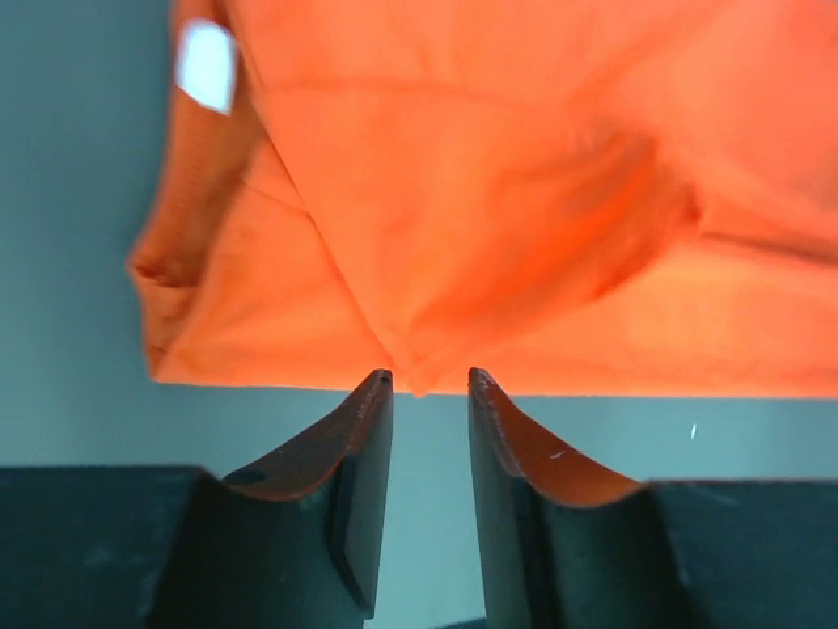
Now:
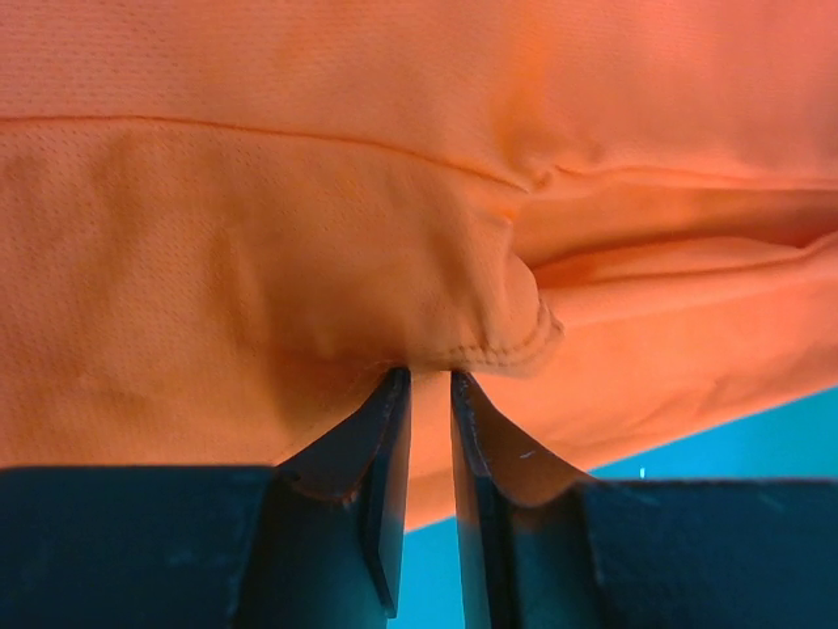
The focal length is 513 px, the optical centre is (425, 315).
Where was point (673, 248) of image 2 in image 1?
[726, 243]
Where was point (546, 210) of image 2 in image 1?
[659, 199]
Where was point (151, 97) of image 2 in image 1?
[518, 96]
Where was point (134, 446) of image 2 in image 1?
[450, 261]
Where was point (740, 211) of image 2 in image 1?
[767, 233]
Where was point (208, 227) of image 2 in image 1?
[517, 158]
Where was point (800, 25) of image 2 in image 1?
[799, 131]
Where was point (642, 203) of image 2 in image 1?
[710, 211]
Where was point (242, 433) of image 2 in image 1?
[494, 275]
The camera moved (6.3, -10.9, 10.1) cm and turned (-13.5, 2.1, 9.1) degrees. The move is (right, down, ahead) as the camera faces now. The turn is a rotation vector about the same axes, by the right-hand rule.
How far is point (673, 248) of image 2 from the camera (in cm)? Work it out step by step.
Same point in image 1: (726, 243)
Lens distortion: small
With the camera's turn undone = (726, 243) rotated by (13.5, -2.1, -9.1) degrees = (697, 67)
Disparity in y = 67 − 248 = -181 px
Pixels from centre = 67 − 315 = -248 px
Depth = (focal length × move down − pixels from centre × move ahead) ÷ disparity = (513 × (-10.9) − (-248) × 10.1) ÷ (-181) = (-5591.7 − (-2504.8)) ÷ (-181) = -3086.9 ÷ (-181) = 17.1 cm
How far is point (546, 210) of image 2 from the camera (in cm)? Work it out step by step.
Same point in image 1: (659, 199)
Lens distortion: small
With the camera's turn undone = (659, 199) rotated by (13.5, -2.1, -9.1) degrees = (625, 27)
Disparity in y = 27 − 210 = -183 px
Pixels from centre = 27 − 315 = -288 px
Depth = (focal length × move down − pixels from centre × move ahead) ÷ disparity = (513 × (-10.9) − (-288) × 10.1) ÷ (-183) = (-5591.7 − (-2908.8)) ÷ (-183) = -2682.9 ÷ (-183) = 14.7 cm
